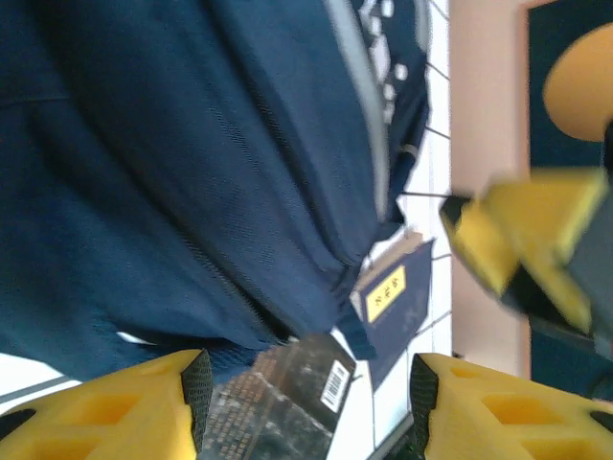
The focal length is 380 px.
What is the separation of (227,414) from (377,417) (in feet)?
0.843

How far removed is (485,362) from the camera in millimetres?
714

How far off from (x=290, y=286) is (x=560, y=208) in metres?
0.108

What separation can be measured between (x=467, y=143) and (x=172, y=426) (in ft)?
2.434

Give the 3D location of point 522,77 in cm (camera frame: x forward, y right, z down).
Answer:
(65.0, 37.8, -26.9)

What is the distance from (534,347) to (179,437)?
0.749 meters

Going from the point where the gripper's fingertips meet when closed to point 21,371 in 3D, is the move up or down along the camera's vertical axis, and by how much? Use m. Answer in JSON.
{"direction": "down", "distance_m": 0.028}

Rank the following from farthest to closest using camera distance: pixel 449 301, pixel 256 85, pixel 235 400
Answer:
pixel 449 301
pixel 235 400
pixel 256 85

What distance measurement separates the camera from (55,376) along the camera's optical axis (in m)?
0.178

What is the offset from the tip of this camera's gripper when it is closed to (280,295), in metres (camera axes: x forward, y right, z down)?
(0.059, -0.011, -0.009)

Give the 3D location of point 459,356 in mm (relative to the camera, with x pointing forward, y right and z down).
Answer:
(741, 304, 245)

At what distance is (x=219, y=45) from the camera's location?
122 millimetres

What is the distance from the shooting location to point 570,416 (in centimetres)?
6.2

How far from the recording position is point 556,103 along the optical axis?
625mm

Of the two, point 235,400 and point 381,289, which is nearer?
point 235,400

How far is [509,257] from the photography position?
0.716 ft

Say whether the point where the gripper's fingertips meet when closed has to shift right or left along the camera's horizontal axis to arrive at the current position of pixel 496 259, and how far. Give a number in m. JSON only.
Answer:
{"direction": "right", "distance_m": 0.110}

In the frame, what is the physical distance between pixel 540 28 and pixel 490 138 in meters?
0.191

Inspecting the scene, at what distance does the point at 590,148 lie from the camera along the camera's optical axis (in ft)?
1.977

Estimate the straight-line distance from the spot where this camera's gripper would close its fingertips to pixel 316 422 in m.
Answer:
0.264

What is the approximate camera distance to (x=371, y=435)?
1.414ft

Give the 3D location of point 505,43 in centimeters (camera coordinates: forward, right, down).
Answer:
(66.2, 35.4, -33.3)

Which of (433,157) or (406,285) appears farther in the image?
(433,157)

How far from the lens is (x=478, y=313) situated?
71.1cm

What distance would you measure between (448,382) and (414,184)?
0.481 metres

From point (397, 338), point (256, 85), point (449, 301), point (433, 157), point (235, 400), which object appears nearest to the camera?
point (256, 85)
